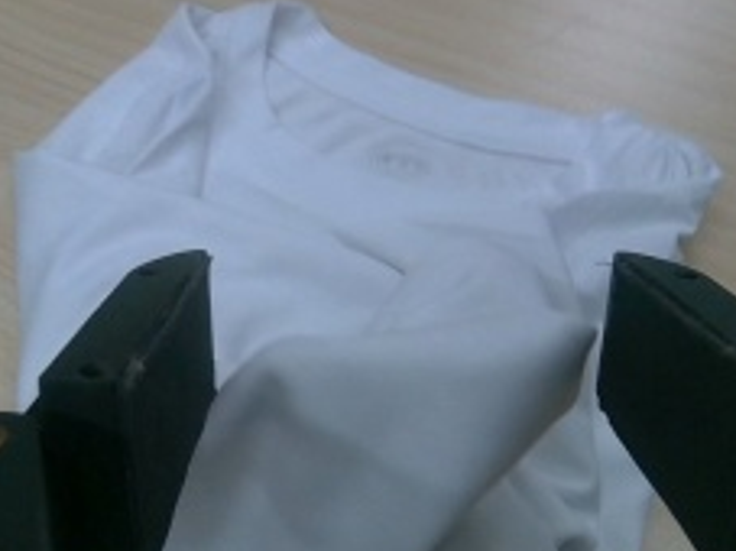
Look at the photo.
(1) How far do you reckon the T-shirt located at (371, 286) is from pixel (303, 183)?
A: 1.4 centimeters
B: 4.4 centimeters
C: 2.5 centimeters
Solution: B
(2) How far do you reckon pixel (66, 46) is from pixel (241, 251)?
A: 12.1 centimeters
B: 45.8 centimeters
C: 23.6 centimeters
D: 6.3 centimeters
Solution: A
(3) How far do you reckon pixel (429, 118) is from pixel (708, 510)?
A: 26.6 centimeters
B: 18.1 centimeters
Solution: B
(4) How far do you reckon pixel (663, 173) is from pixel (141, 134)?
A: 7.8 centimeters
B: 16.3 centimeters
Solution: B
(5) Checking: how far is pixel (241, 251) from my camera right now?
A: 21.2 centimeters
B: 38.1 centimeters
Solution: A
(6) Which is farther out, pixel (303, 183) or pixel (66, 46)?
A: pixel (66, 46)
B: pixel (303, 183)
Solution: A
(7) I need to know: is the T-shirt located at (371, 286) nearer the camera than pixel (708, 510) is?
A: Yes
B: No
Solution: B
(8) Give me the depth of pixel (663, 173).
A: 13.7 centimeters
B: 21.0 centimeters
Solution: B
